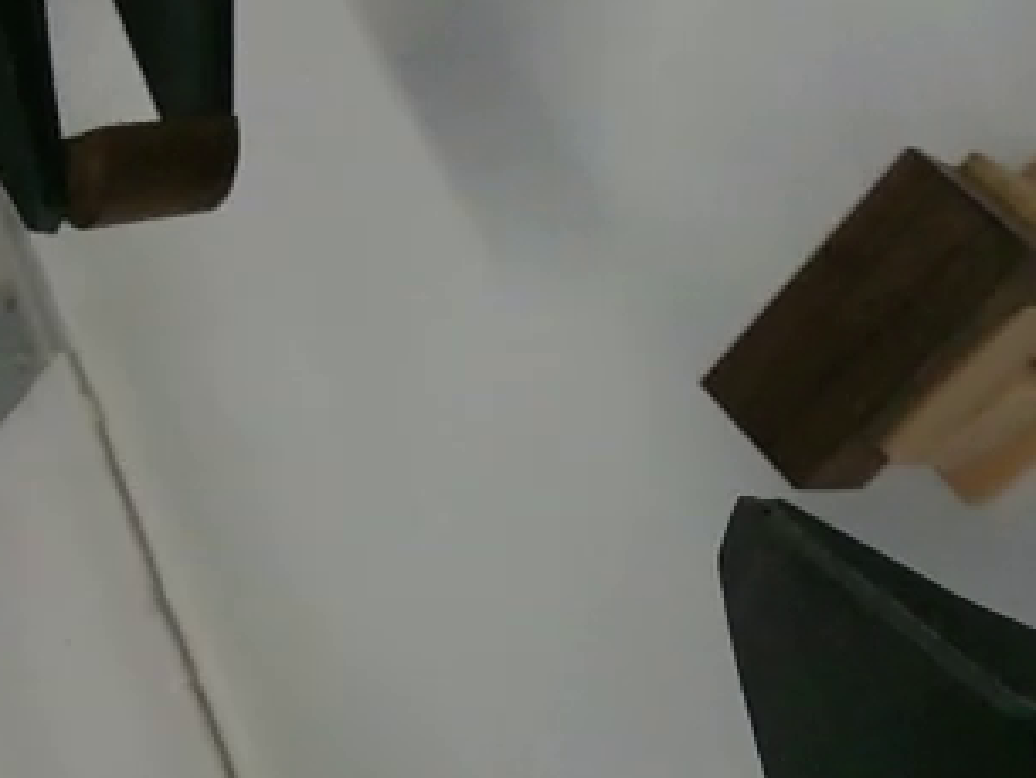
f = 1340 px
**Is the dark brown wood block at column 929, row 266 small enough across to fit a 0.02 m opening?**
no

**length the dark brown wood block at column 929, row 266 please
No need to be exact.**
0.06 m.

**Find the depth of the dark brown wood block at column 929, row 266. No need to be exact.**
0.23 m, roughly.

